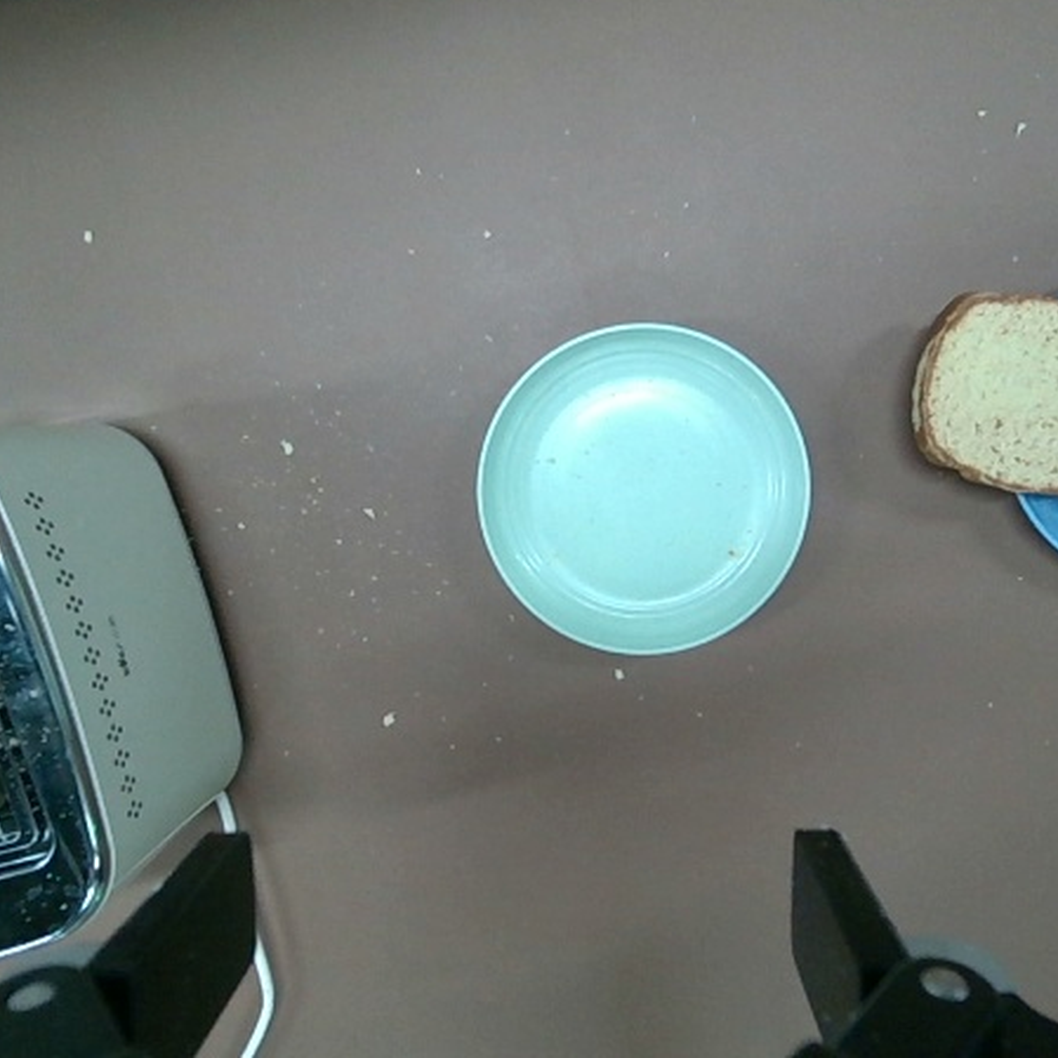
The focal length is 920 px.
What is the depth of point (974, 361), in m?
0.501
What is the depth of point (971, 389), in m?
0.503
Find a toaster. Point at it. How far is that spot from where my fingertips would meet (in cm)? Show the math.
Where the fingertips would meet: at (527, 848), depth: about 16.4 cm
Toaster: at (15, 587), depth: about 40.0 cm
Forward = object depth - fingertip depth = 40.0 - 16.4 = 23.6 cm
Right of the fingertips: about -24.1 cm
Down from the fingertips: about -2.5 cm
Total distance = sqrt(forward^2 + right^2 + down^2) = sqrt(23.6^2 + (-24.1)^2 + (-2.5)^2) = 33.8 cm
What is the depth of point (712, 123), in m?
0.545
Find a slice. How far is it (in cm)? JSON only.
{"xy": [1035, 387], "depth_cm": 50.6}
